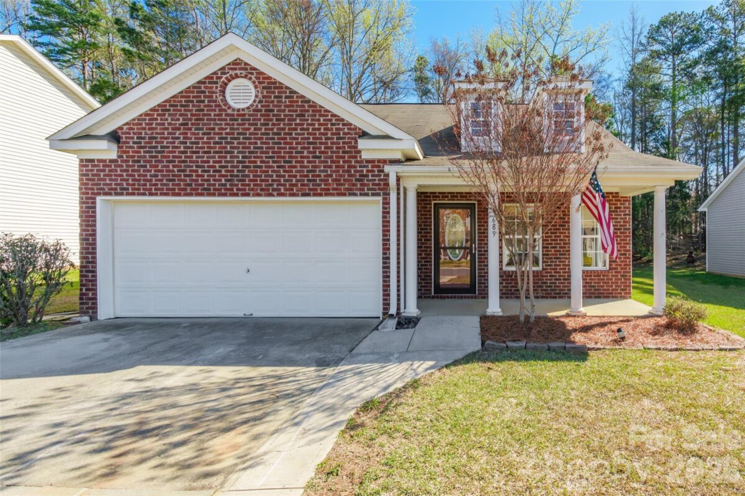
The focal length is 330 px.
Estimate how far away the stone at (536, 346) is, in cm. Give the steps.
Endpoints: (525, 346), (548, 347)
Physical size ~ 32.0 cm
Size in pixels = sqrt((548 - 525)**2 + (347 - 346)**2) = 23 px
Distance from the camera = focal length * physical size / size in pixels = 330 * 32.0 / 23 = 459.1 cm
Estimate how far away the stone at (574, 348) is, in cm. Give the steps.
Endpoints: (565, 347), (587, 349)
Physical size ~ 30.7 cm
Size in pixels = sqrt((587 - 565)**2 + (349 - 347)**2) = 22 px
Distance from the camera = focal length * physical size / size in pixels = 330 * 30.7 / 22 = 460.5 cm
